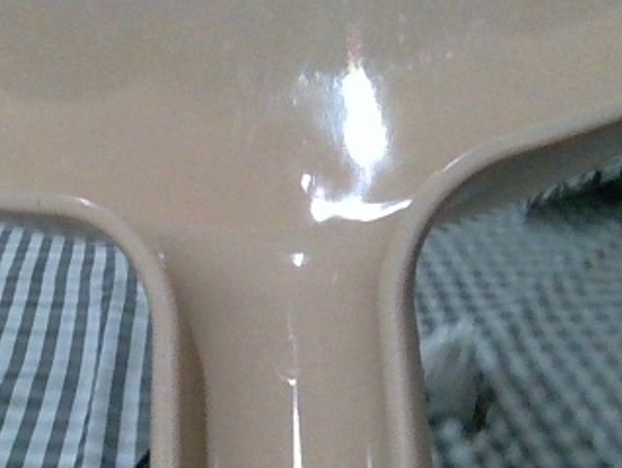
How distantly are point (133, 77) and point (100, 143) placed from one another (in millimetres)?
17

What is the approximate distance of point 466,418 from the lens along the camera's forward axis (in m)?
0.550

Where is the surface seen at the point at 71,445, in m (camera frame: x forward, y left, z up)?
(0.483, 0.155, -0.137)

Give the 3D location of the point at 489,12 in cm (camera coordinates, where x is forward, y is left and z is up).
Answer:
(16.2, -3.4, 4.2)

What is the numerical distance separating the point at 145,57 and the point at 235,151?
33 mm

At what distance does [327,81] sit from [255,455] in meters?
0.092

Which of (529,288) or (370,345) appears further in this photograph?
(529,288)

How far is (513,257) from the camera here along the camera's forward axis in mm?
808

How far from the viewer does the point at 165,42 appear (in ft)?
0.547

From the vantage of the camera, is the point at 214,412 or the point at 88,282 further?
the point at 88,282

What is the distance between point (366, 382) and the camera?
87mm

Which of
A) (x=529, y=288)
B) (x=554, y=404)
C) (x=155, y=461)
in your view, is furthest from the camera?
(x=529, y=288)

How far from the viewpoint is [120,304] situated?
651mm

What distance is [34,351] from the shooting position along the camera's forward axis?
1.896 ft

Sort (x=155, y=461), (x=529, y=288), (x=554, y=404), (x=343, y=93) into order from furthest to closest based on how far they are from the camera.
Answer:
(x=529, y=288) > (x=554, y=404) > (x=343, y=93) > (x=155, y=461)

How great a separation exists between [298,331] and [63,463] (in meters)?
0.422

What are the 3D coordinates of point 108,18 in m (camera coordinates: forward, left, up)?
(0.170, 0.044, 0.047)

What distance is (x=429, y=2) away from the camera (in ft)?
0.531

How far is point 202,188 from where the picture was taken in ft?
0.486

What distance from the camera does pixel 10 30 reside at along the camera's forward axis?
173 mm

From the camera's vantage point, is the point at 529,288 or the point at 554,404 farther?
the point at 529,288

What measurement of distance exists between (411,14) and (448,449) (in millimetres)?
407
